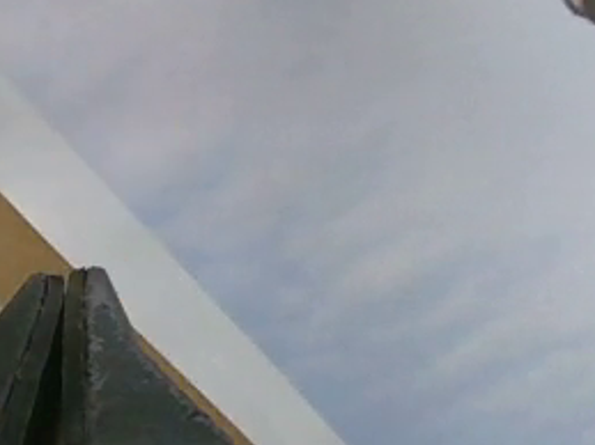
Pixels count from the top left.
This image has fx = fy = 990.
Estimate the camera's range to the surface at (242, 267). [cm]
20.8 centimeters
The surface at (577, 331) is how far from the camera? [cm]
23.7 centimeters
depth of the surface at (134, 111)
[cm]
18.3 centimeters
